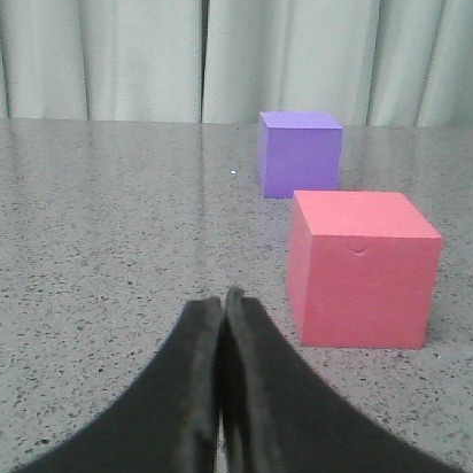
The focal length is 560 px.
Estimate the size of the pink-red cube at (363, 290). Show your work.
Physical size ≈ 7.9 cm
Edges: (362, 346), (366, 192)
Size in pixels = √((366 − 362)² + (346 − 192)²) = 154 px
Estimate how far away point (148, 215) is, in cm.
42.3
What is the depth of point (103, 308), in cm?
30.0
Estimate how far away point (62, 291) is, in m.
0.316
